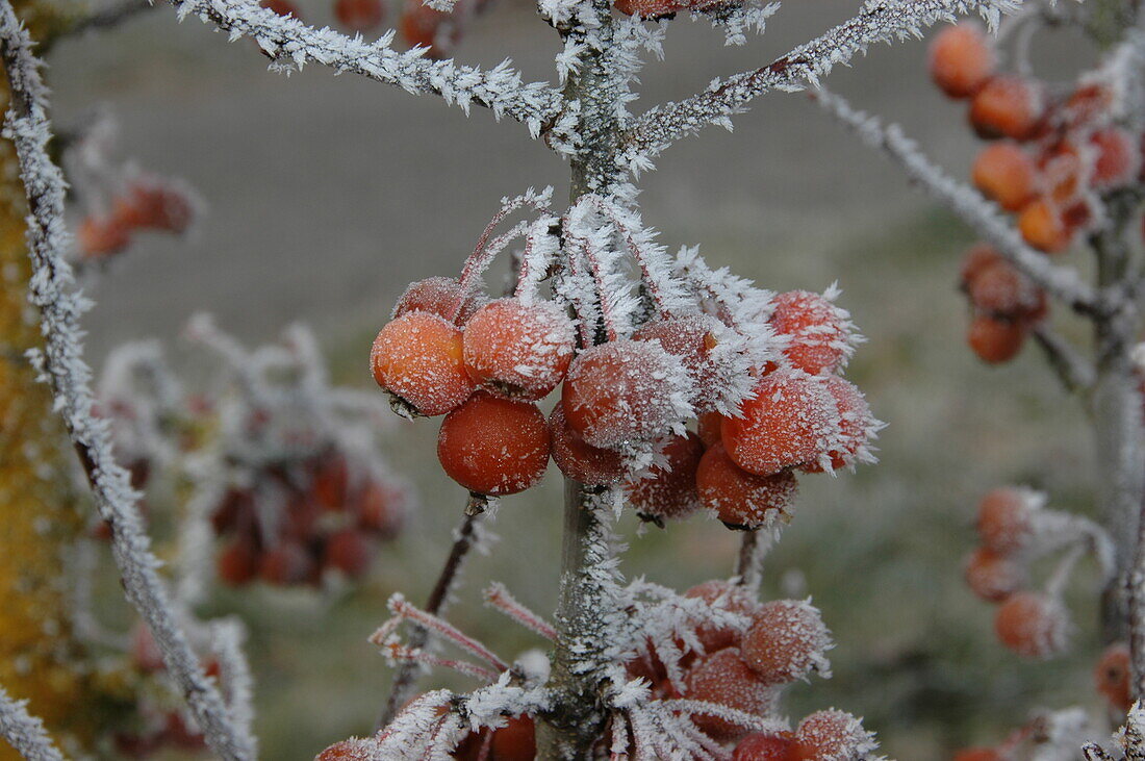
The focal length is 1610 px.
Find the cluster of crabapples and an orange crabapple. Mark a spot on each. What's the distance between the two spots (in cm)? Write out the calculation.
Cluster of crabapples: at (625, 401), depth ~ 21.1 cm
Orange crabapple: at (622, 392), depth ~ 21.1 cm
Difference in the image plane ~ 0.1 cm
Depth difference = 21.1 - 21.1 = 0.0 cm
Straight-line distance = sqrt(difference in the image plane**2 + depth difference**2) = sqrt(0.1**2 + 0.0**2) = 0.1 cm
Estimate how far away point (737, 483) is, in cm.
23.2
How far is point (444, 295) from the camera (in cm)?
23.9
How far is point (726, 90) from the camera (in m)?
0.227
